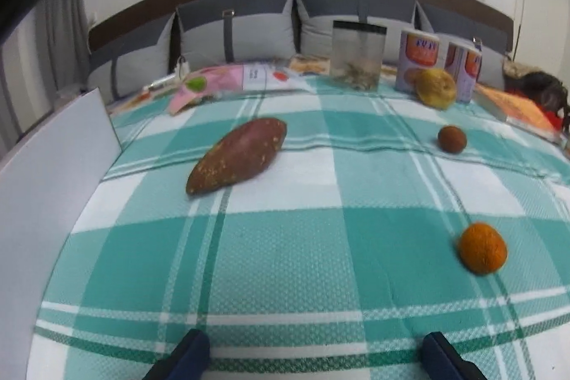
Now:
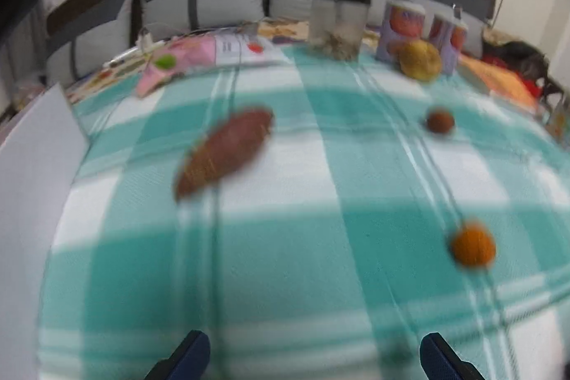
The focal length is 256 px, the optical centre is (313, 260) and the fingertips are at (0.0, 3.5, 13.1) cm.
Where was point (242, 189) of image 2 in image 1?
[250, 191]
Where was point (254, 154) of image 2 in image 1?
[266, 163]
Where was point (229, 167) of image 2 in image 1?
[240, 170]
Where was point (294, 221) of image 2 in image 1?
[295, 219]
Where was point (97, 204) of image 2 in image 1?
[118, 200]
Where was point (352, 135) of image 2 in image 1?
[362, 150]
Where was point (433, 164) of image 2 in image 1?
[443, 178]
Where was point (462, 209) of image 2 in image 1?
[472, 218]
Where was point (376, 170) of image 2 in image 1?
[383, 181]
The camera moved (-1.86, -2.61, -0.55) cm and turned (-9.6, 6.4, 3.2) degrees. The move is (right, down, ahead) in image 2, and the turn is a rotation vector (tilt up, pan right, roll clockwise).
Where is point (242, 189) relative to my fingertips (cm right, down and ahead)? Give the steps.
Same point in image 1: (250, 191)
Lens distortion: small
With the camera's turn undone = (250, 191) rotated by (9.6, -6.4, -3.2) degrees = (208, 144)
Disparity in y = 144 - 189 = -45 px
Pixels from centre = 144 - 260 = -116 px
Depth = (focal length × move down - pixels from centre × move ahead) / disparity = (256 × (-2.61) - (-116) × (-0.55)) / (-45) = (-668.16 - 63.8) / (-45) = -731.96 / (-45) = 16.3 cm
Right of the camera ≈ -4.8 cm
Down from the camera ≈ -4.8 cm
From the fingertips = (right, down, depth) - fingertips = (-4.8, -4.8, 16.3) - (0.0, 3.5, 13.1) = (-4.8, -8.3, 3.2) cm
Would closing now pinch that exact spot? no
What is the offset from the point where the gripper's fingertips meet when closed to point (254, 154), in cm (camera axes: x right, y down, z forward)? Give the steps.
Same point in image 1: (266, 163)
Lens distortion: small
With the camera's turn undone = (266, 163) rotated by (9.6, -6.4, -3.2) degrees = (223, 110)
Disparity in y = 110 - 154 = -44 px
Pixels from centre = 110 - 260 = -150 px
Depth = (focal length × move down - pixels from centre × move ahead) / disparity = (256 × (-2.61) - (-150) × (-0.55)) / (-44) = (-668.16 - 82.5) / (-44) = -750.66 / (-44) = 17.1 cm
Right of the camera ≈ -4.3 cm
Down from the camera ≈ -7.7 cm
From the fingertips = (right, down, depth) - fingertips = (-4.3, -7.7, 17.1) - (0.0, 3.5, 13.1) = (-4.3, -11.2, 4.0) cm
Would closing now pinch that exact spot? no
